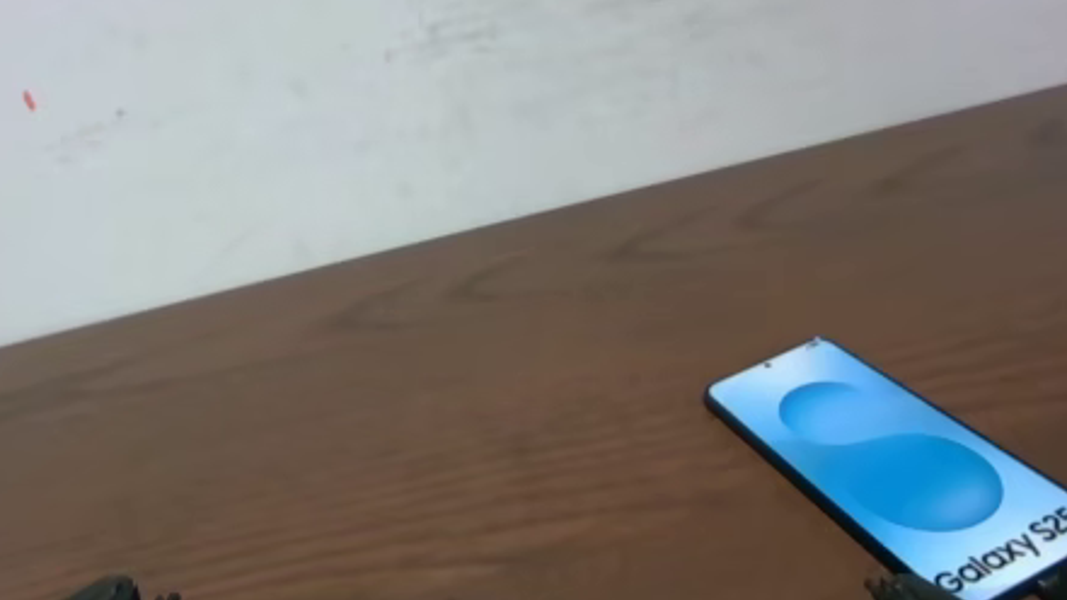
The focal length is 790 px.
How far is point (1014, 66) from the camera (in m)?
0.637
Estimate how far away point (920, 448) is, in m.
0.322
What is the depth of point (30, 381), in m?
0.535
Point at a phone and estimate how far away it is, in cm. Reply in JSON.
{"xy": [961, 516], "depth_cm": 29.0}
